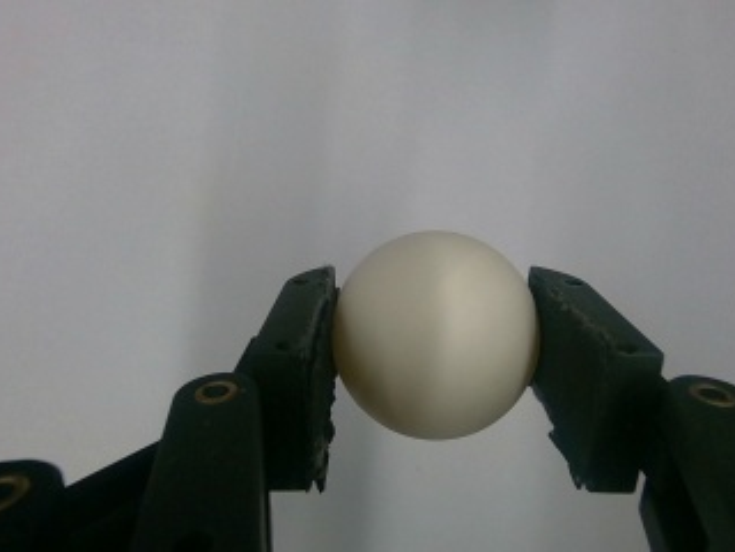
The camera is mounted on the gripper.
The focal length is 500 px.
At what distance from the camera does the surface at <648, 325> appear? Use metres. approx. 0.226 metres
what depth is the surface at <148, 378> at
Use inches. approx. 10.5 inches
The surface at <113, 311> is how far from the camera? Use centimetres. approx. 27.6 centimetres
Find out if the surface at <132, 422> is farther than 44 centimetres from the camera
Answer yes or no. no
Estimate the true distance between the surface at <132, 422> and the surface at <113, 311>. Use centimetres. approx. 6.0 centimetres
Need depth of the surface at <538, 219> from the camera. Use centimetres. approx. 24.3 centimetres
